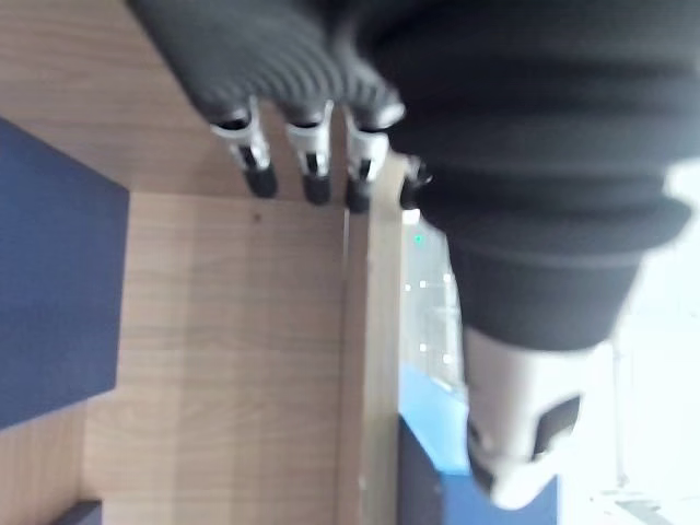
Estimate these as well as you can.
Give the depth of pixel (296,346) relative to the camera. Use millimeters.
495 millimeters.
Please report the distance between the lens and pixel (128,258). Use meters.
0.489 meters.
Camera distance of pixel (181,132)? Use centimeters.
29.7 centimeters.
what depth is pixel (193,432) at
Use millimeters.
476 millimeters.
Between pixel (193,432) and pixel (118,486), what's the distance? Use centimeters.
12.3 centimeters.
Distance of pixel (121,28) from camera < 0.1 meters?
No.
